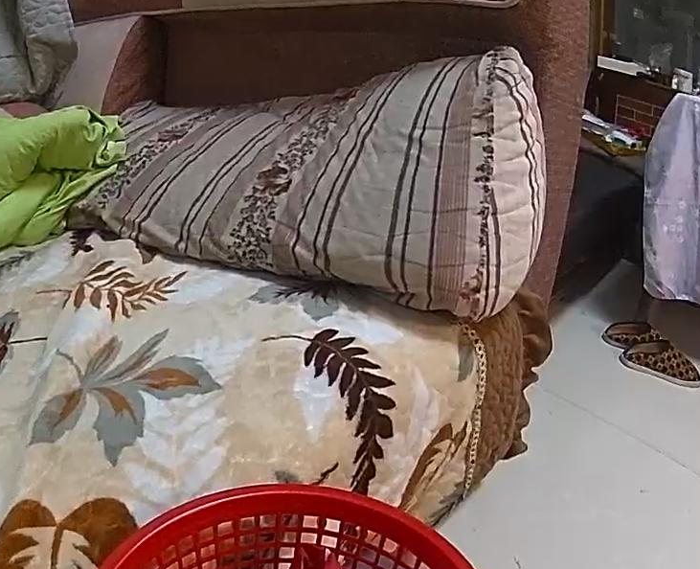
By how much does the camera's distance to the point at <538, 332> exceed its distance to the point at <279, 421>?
Approximately 10.2 in

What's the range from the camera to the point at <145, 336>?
Approximately 19.8 in

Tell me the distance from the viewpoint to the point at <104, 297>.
Approximately 21.7 in

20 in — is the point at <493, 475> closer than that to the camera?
No

